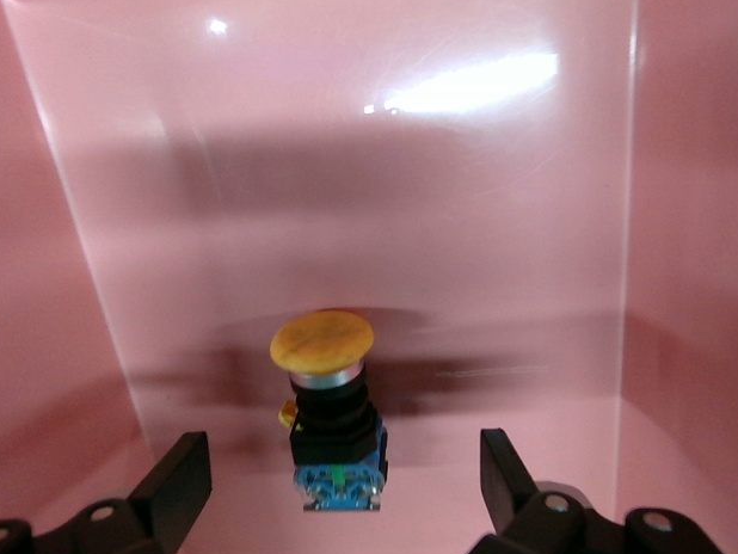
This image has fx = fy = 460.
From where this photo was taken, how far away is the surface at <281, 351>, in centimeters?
17.5 centimeters
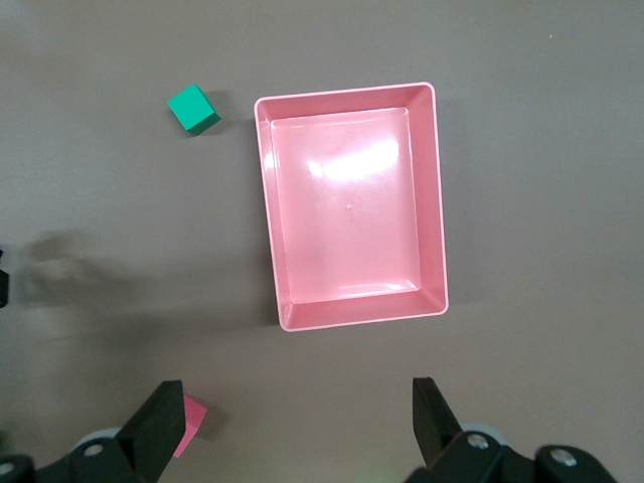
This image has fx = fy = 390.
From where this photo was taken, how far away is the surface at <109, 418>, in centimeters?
66.2 centimeters
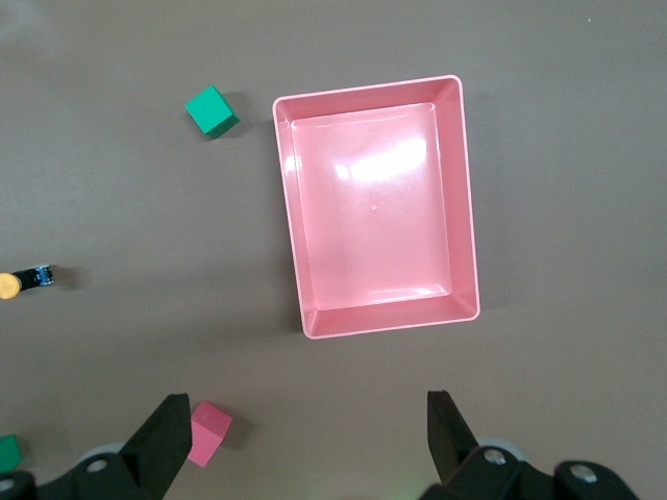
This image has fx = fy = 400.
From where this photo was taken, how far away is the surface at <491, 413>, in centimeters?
66.8 centimeters
